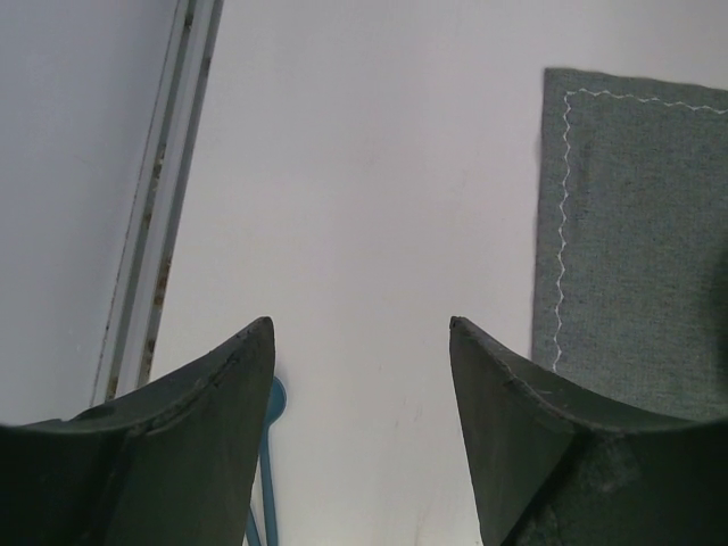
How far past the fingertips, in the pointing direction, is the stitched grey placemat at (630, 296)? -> 139 mm.
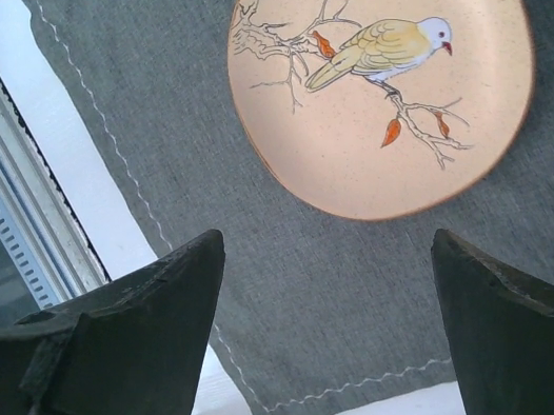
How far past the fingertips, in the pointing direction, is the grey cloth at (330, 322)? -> 54 mm.
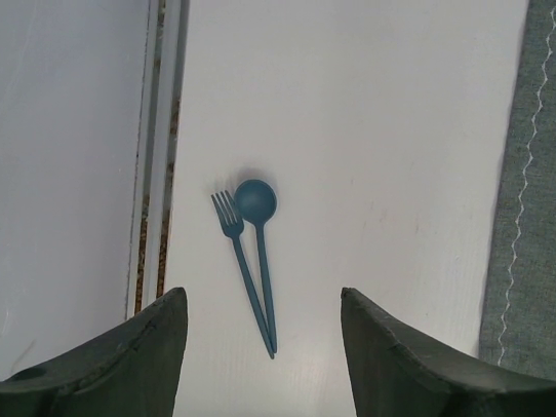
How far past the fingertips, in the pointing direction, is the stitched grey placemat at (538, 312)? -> 108 mm.
